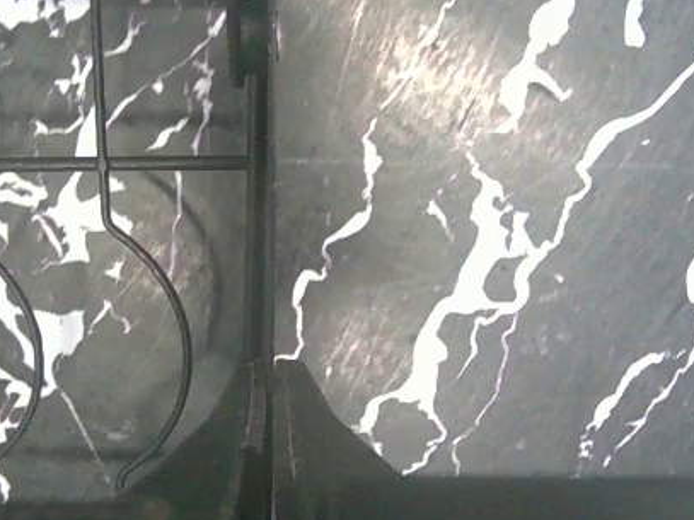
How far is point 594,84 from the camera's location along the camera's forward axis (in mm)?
182

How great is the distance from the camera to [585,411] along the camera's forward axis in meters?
0.21

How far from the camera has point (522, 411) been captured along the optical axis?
0.21 m

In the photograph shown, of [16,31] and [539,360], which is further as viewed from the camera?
[539,360]

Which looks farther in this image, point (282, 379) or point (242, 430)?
point (282, 379)

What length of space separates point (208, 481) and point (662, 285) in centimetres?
15.4

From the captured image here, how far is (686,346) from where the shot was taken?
0.20 metres

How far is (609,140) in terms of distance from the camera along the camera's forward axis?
0.613 feet

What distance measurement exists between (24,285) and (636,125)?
0.16 m

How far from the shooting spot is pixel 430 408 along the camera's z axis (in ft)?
0.67

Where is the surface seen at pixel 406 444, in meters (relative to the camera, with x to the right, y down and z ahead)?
(0.016, 0.051, 0.205)

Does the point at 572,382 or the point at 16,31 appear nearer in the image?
the point at 16,31

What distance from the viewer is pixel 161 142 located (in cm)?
17.6

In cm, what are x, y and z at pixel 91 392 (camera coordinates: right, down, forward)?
(-6.9, 3.6, 19.3)

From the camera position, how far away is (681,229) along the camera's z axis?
0.20 m

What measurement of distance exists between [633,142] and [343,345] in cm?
8.8

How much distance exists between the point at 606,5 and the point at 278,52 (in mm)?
77

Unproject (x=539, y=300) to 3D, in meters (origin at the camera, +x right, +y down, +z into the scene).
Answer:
(0.050, 0.011, 0.197)

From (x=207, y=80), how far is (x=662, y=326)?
13.4cm

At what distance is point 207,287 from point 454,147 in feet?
0.23

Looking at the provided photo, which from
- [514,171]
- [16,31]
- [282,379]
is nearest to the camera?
[282,379]

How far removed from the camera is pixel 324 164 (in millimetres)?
182

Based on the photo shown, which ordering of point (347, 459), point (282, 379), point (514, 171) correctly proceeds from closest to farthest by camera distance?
point (347, 459) → point (282, 379) → point (514, 171)
